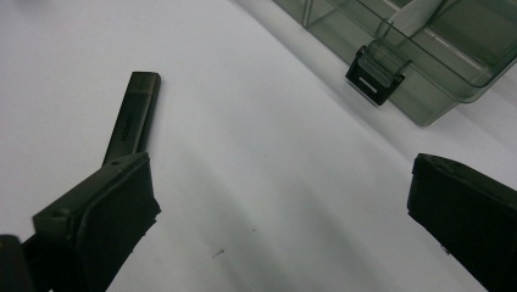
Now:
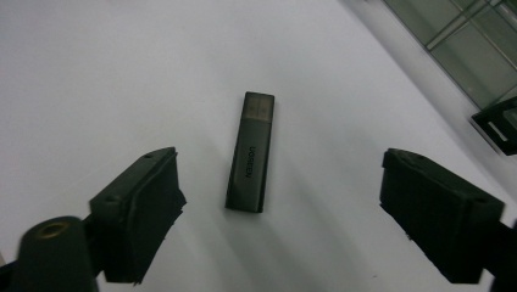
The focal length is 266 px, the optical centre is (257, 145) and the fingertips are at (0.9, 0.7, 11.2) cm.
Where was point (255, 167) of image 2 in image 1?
[133, 131]
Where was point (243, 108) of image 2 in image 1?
[128, 86]
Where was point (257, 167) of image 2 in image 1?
[135, 131]
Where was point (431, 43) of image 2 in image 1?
[306, 20]
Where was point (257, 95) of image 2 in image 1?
[142, 73]
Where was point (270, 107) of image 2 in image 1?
[153, 83]
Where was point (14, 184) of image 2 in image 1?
out of view
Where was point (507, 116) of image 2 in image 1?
[362, 64]
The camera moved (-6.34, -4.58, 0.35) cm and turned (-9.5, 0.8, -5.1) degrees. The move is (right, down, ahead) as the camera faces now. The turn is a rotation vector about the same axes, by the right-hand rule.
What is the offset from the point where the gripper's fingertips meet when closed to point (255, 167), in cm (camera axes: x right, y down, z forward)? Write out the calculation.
In image 1: (133, 131)
Lens distortion: small
Without the rotation = (133, 131) rotated by (9.5, -0.8, 5.1) degrees = (129, 74)
Disparity in x = 129 − 255 = -126 px
Pixels from centre = 129 − 257 = -128 px
Depth = (focal length × move right − pixels from centre × move ahead) / disparity = (266 × (-6.34) − (-128) × 0.35) / (-126) = (-1686.44 − (-44.8)) / (-126) = -1641.64 / (-126) = 13.0 cm
Right of the camera = (x − centre x) × depth / focal length = (255 − 257) × 13.0 / 266 = -0.1 cm
Down from the camera = (y − centre y) × depth / focal length = (167 − 145) × 13.0 / 266 = 1.1 cm
Offset = (right, down, depth) − fingertips = (-0.1, 1.1, 13.0) − (0.9, 0.7, 11.2) = (-1.0, 0.4, 1.8) cm
Is that point where the fingertips would close? no
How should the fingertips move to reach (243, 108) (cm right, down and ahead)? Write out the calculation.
In image 1: (128, 86)
Lens distortion: small
Without the rotation = (128, 86) rotated by (9.5, -0.8, 5.1) degrees = (124, 24)
Disparity in x = 124 − 243 = -119 px
Pixels from centre = 124 − 257 = -133 px
Depth = (focal length × move right − pixels from centre × move ahead) / disparity = (266 × (-6.34) − (-133) × 0.35) / (-119) = (-1686.44 − (-46.55)) / (-119) = -1639.89 / (-119) = 13.8 cm
Right of the camera = (x − centre x) × depth / focal length = (243 − 257) × 13.8 / 266 = -0.7 cm
Down from the camera = (y − centre y) × depth / focal length = (108 − 145) × 13.8 / 266 = -1.9 cm
Offset = (right, down, depth) − fingertips = (-0.7, -1.9, 13.8) − (0.9, 0.7, 11.2) = (-1.6, -2.6, 2.6) cm
Is that point where the fingertips would close? no
